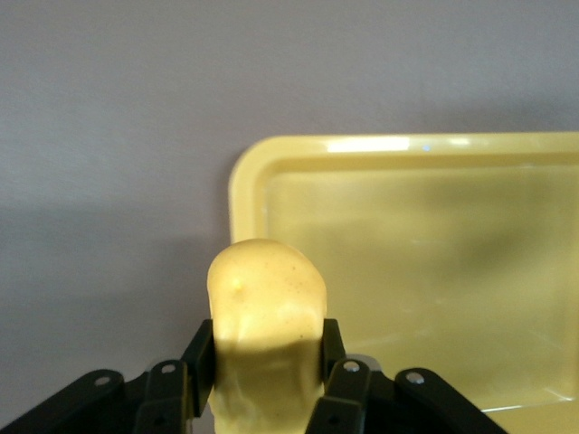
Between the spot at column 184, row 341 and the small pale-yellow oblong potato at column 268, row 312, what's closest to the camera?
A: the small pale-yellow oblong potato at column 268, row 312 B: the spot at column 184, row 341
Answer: A
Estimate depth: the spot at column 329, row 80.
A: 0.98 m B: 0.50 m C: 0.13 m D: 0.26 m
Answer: D
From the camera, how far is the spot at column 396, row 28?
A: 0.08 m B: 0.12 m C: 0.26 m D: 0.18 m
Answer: C
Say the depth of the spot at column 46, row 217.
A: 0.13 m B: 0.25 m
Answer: B
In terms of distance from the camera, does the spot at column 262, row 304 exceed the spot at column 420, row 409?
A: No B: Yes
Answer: B
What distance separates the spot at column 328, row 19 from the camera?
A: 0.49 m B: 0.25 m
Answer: B
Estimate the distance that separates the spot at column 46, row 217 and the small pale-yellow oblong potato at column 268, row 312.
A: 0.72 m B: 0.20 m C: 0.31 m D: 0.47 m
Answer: B
